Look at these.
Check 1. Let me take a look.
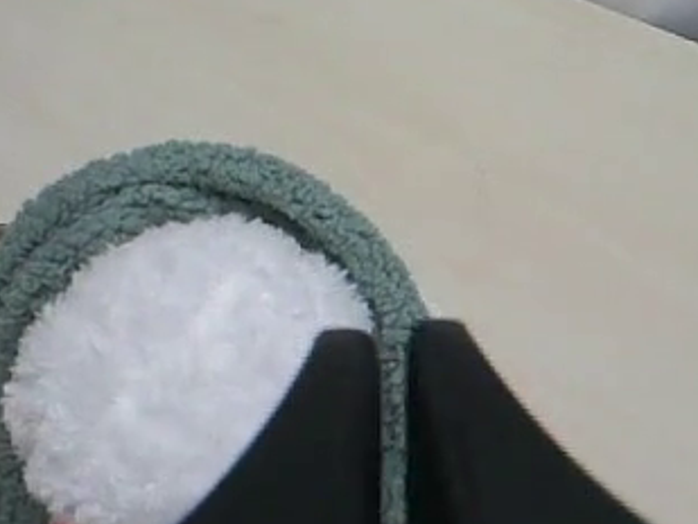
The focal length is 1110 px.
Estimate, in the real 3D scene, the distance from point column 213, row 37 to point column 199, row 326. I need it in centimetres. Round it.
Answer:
about 37 cm
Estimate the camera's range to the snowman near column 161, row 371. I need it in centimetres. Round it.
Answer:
about 29 cm
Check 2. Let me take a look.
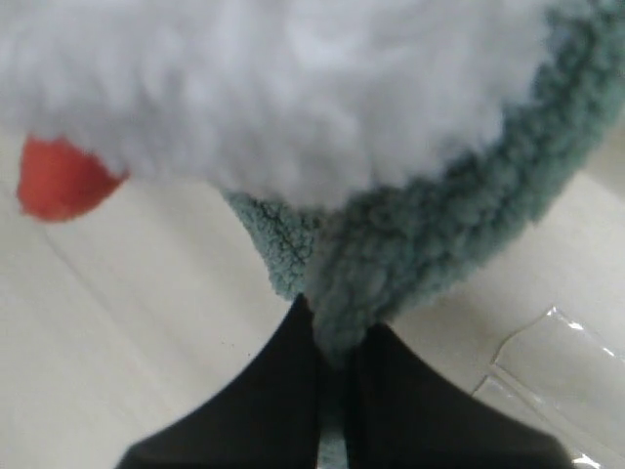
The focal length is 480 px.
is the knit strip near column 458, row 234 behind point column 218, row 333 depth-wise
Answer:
nope
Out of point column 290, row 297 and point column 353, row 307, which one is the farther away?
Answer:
point column 290, row 297
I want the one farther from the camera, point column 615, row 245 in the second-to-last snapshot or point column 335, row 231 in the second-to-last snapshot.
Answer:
point column 615, row 245 in the second-to-last snapshot
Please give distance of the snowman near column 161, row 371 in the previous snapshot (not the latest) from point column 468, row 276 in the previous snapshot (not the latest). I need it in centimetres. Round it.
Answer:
about 25 cm
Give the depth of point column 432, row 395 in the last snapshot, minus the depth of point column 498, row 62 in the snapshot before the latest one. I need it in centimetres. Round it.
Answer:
-55 cm
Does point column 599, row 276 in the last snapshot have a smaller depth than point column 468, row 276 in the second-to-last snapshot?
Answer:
yep
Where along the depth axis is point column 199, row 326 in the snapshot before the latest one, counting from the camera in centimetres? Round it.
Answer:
about 30 cm
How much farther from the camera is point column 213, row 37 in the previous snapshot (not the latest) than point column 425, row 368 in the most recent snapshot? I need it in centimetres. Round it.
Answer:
56 cm
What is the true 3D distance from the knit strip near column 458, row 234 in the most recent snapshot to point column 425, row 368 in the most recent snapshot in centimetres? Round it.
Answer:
about 3 cm
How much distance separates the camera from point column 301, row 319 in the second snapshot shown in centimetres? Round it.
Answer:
about 10 cm
